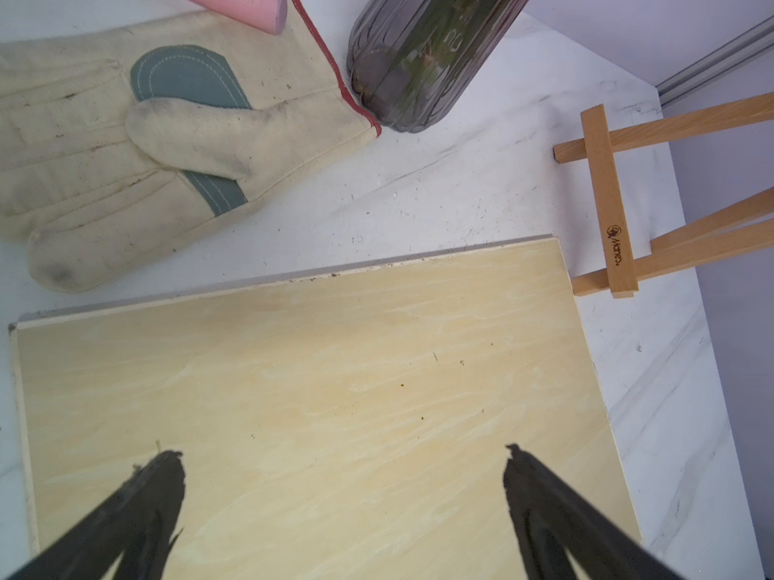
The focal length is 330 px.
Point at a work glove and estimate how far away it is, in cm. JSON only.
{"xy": [136, 134], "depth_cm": 19.1}
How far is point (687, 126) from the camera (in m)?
0.31
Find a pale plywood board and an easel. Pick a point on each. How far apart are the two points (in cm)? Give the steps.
Pale plywood board: pixel (288, 379), depth ≈ 21.8 cm
Easel: pixel (701, 242), depth ≈ 29.3 cm
Offset across the image ≈ 37.1 cm
Depth offset = 29.3 − 21.8 = 7.5 cm
Straight-line distance = √(offset across the image² + depth offset²) = √(37.1² + 7.5²) = 37.9 cm
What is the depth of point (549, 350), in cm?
32.7
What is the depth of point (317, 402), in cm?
22.3
